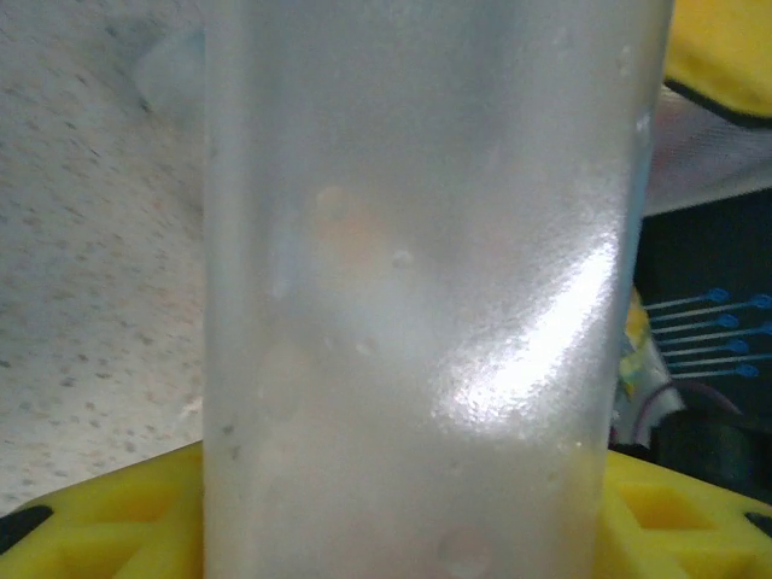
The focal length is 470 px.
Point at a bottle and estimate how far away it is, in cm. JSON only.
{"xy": [422, 302], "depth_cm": 5.5}
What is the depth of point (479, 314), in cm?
5.6
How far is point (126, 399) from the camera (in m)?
0.187
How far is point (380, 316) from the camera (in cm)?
5.5
